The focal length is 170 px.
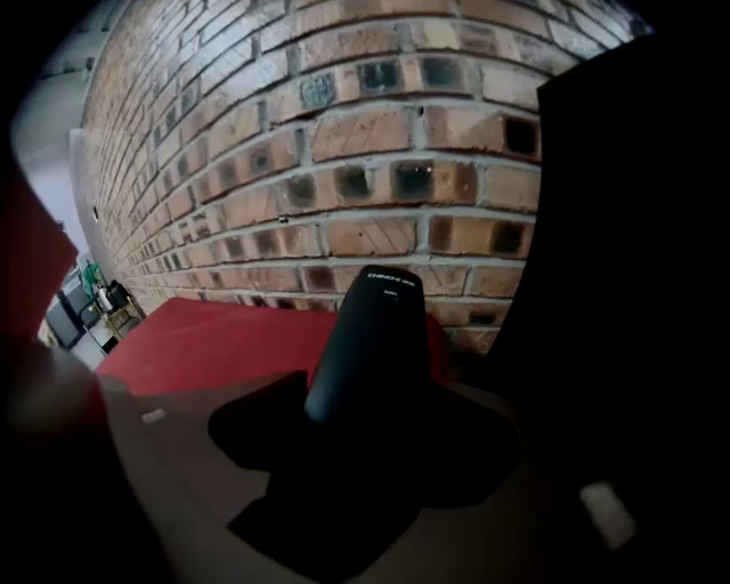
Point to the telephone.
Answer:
[368,337]

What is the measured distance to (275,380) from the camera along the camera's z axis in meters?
0.087

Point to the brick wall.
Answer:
(375, 171)
